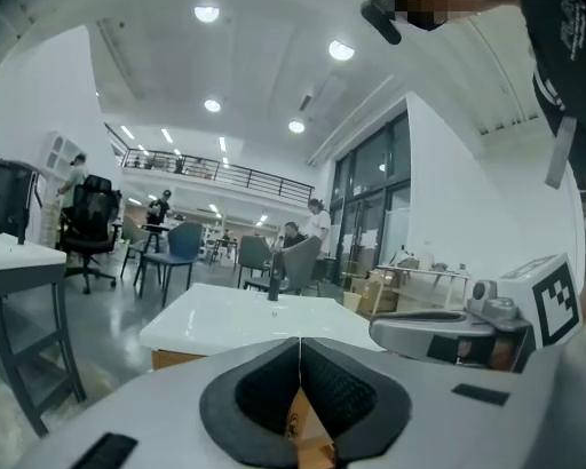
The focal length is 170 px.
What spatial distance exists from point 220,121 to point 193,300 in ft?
22.866

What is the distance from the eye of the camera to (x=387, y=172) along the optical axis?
381.0 centimetres

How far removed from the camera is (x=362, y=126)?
4569 millimetres

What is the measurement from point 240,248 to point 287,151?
599.0cm

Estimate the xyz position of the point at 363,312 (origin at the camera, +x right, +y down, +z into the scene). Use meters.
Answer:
(1.017, 1.124, 2.222)

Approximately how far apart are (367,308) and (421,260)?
1006 mm

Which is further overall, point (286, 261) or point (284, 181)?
point (284, 181)

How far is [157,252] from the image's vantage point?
1776 millimetres

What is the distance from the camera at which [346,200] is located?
17.307ft

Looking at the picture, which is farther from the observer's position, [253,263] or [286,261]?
[253,263]

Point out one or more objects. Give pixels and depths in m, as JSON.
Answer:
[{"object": "sink", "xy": [264, 311], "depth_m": 0.500}]

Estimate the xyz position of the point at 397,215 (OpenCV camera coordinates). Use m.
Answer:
(2.212, -0.437, 3.330)

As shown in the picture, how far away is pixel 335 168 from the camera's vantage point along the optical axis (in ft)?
21.188

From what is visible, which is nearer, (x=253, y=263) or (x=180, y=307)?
(x=180, y=307)

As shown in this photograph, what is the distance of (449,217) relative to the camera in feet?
6.552

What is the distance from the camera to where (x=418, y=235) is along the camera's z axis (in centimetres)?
244.3

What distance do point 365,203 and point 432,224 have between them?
2314mm

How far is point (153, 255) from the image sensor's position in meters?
1.452
